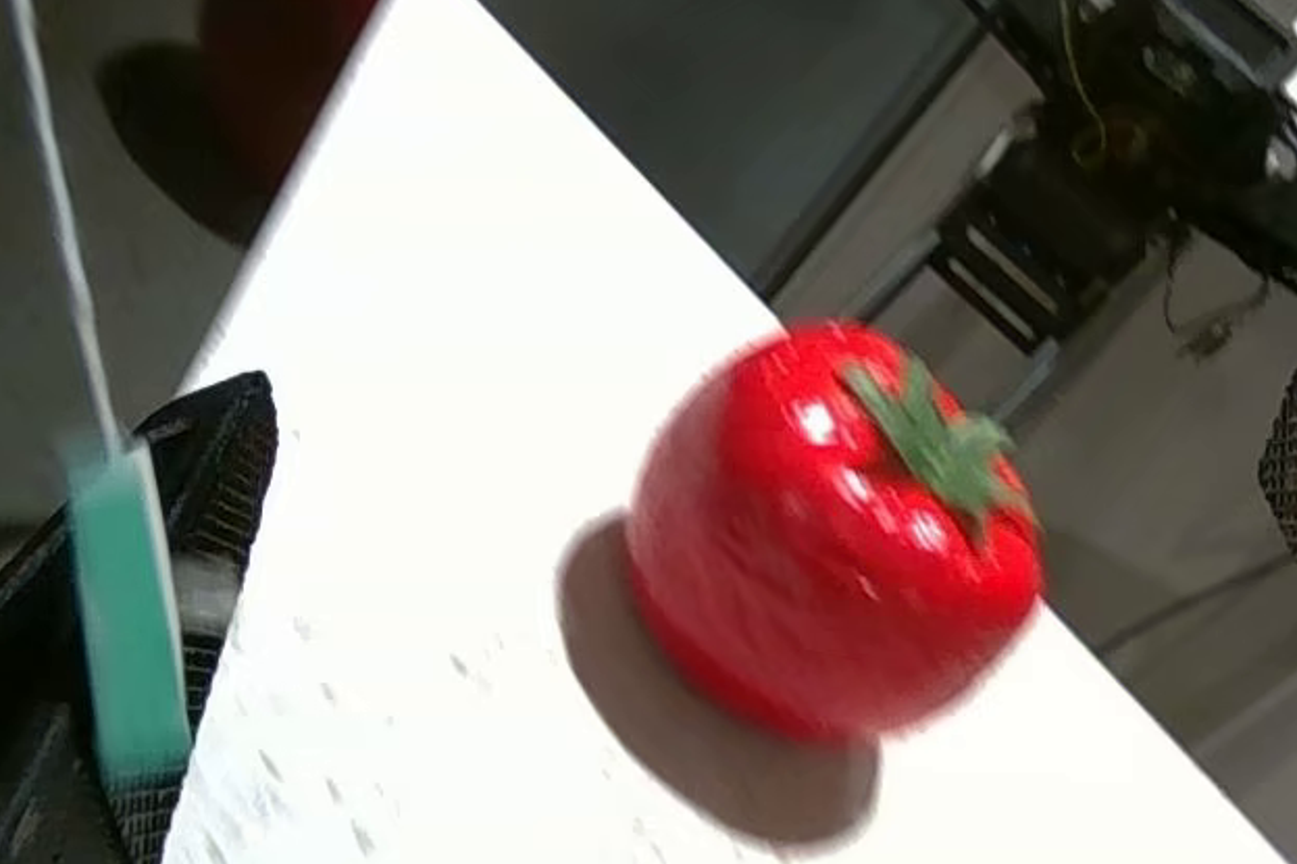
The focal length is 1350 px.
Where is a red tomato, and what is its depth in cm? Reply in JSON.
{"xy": [835, 529], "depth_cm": 22.2}
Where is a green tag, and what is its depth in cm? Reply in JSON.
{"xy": [125, 631], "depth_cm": 8.6}
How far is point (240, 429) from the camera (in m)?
0.109
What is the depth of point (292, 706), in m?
0.209
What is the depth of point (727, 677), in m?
0.239
